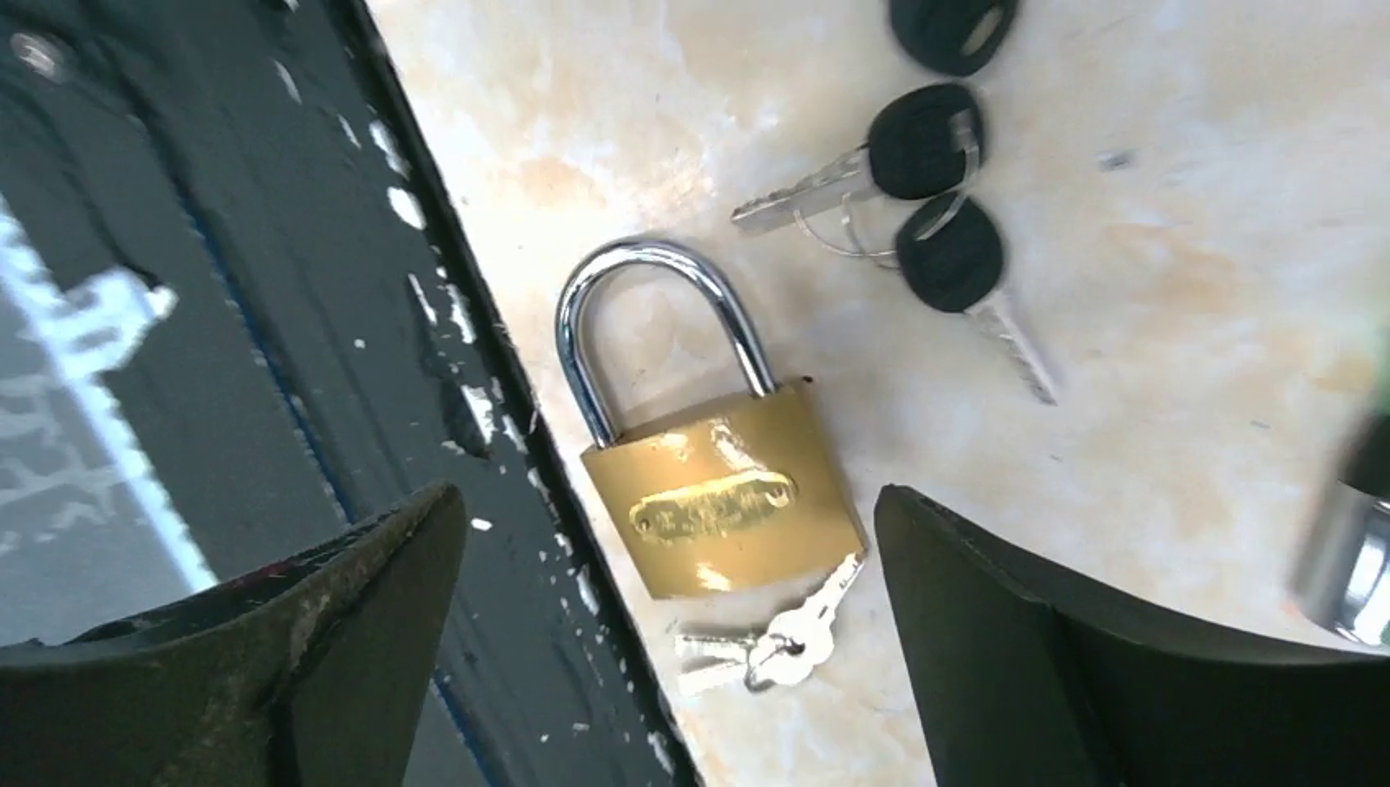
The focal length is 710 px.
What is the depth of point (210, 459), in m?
0.215
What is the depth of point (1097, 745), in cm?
7.2
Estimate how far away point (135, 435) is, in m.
0.215
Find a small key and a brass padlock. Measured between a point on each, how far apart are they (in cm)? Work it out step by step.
Small key: pixel (905, 164), depth ≈ 17.0 cm
Brass padlock: pixel (717, 479), depth ≈ 18.9 cm
Gap across the image ≈ 9.0 cm
Depth gap = 18.9 − 17.0 = 1.9 cm
Total distance = √(gap across the image² + depth gap²) = √(9.0² + 1.9²) = 9.2 cm
